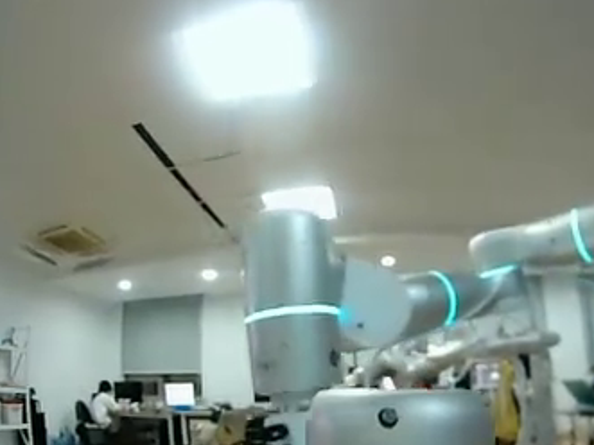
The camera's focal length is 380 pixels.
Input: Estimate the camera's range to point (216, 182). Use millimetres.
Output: Roughly 3146 millimetres.
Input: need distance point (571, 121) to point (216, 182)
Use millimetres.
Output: Best guess: 2733 millimetres.
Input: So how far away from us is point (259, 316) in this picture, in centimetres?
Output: The depth is 35.8 centimetres.
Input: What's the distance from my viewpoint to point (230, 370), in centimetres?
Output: It's about 494.9 centimetres away.
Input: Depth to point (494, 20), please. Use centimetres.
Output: It's 156.9 centimetres away.
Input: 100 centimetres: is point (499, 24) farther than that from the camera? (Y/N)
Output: Y
